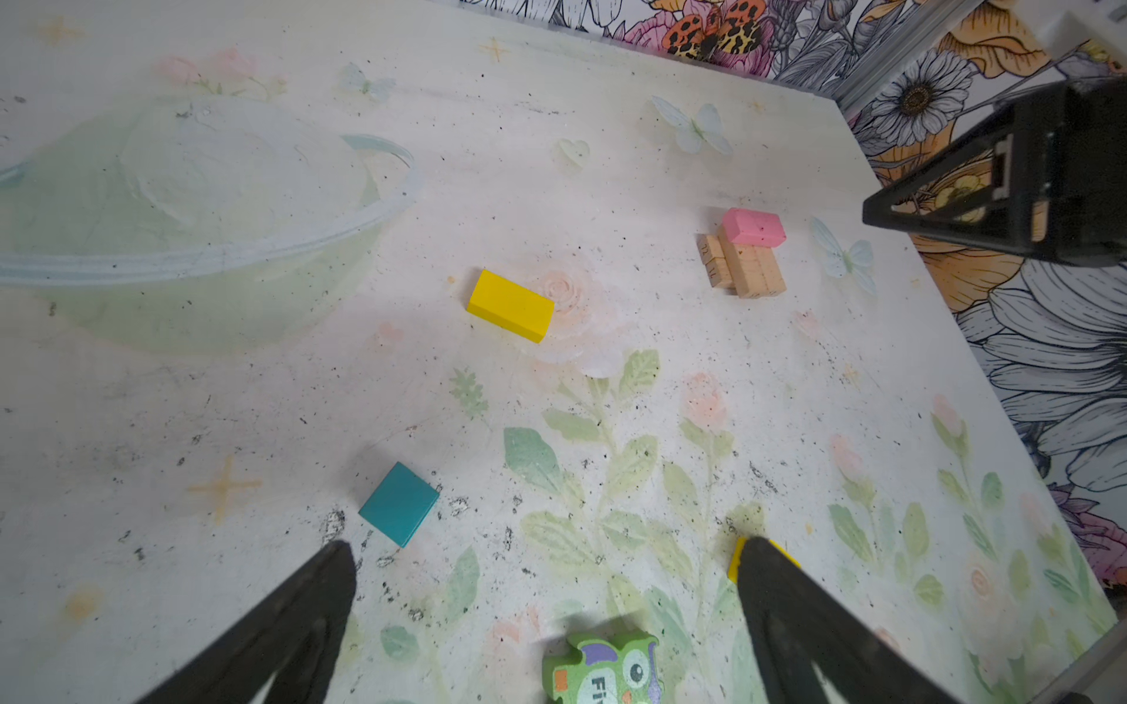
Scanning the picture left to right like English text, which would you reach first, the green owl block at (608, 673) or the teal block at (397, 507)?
the teal block
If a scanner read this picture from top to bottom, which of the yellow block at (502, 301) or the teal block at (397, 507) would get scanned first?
the yellow block
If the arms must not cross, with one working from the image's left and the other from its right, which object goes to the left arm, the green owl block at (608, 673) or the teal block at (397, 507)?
the teal block
